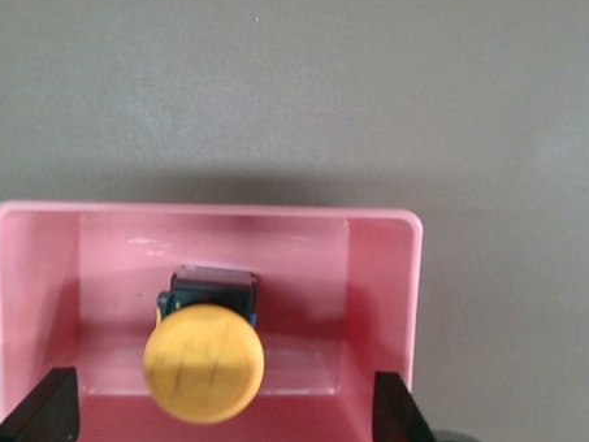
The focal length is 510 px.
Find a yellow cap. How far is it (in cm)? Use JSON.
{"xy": [203, 351], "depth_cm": 15.9}
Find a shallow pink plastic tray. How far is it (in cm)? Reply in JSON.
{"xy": [79, 269], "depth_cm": 23.2}
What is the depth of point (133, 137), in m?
0.229
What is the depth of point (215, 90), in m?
0.230
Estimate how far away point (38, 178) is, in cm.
22.8
